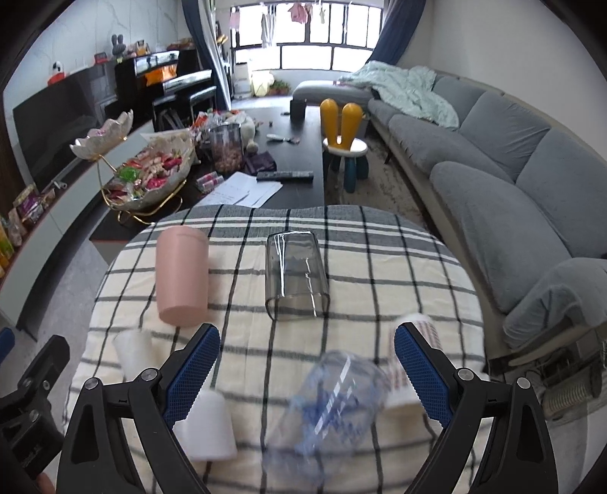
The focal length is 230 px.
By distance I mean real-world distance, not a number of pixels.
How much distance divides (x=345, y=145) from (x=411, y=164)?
1.240 feet

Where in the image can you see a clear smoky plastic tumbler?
(296, 274)

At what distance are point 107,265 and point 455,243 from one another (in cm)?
123.5

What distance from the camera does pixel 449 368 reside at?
6.9cm

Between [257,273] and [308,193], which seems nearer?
[257,273]

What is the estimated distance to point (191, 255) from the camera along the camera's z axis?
0.811 ft

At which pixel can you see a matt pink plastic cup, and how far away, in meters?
(183,276), 0.229 meters

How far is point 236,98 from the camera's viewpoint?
341.7 cm

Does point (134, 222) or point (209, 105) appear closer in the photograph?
point (134, 222)

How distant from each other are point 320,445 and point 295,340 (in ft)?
0.426

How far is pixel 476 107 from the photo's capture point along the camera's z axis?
1.076 metres

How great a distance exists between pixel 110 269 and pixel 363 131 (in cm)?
215.4

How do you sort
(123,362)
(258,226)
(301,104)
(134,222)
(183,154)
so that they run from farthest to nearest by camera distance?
(301,104)
(183,154)
(134,222)
(258,226)
(123,362)

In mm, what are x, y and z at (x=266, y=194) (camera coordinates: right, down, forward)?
(-103, -170, 569)

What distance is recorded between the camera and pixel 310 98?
6.135 ft

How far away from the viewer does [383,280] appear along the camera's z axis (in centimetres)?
30.2

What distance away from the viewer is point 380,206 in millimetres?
1218

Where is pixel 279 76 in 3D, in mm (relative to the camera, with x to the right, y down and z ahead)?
(-505, -3395, 3300)

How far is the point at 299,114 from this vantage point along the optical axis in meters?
1.069

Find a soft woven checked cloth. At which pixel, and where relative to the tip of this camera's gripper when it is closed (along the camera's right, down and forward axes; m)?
(342,274), offset (0.045, -0.020, 0.178)
